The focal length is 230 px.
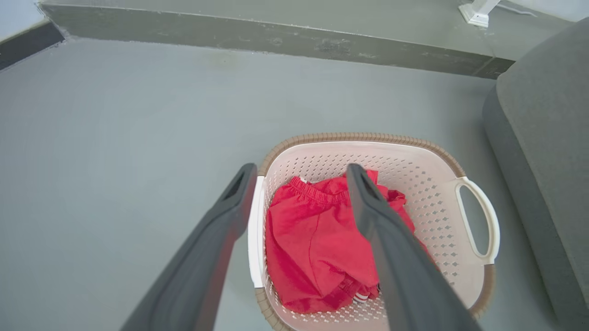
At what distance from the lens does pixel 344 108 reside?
1.566 ft

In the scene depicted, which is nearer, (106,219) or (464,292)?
(464,292)

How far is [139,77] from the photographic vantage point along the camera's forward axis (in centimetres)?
42.8

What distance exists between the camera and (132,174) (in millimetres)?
363

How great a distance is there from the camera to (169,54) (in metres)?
0.458

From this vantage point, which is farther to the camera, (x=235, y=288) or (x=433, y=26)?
(x=433, y=26)

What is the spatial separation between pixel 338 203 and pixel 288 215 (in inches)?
2.97

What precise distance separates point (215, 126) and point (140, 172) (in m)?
0.145

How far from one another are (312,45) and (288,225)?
0.387 m

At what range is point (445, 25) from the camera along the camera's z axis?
21.22 inches

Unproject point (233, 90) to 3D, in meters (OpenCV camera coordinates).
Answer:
(-0.118, -0.136, 0.451)

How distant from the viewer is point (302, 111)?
0.457 metres

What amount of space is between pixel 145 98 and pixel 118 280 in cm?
30.7

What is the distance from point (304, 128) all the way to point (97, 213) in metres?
0.369

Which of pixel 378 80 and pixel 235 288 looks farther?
pixel 378 80

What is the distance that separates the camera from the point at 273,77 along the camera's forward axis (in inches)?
18.79

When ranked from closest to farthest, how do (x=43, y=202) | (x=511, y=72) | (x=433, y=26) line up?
(x=43, y=202) → (x=511, y=72) → (x=433, y=26)

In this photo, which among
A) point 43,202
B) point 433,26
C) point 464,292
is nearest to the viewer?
point 464,292

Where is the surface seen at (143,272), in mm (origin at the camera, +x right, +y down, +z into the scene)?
(-216, 166, 318)

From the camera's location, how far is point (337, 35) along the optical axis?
18.40 inches

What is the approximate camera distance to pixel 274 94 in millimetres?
462

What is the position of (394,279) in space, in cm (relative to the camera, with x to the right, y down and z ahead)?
(2.8, 3.3, 6.0)

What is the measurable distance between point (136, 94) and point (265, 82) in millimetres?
246
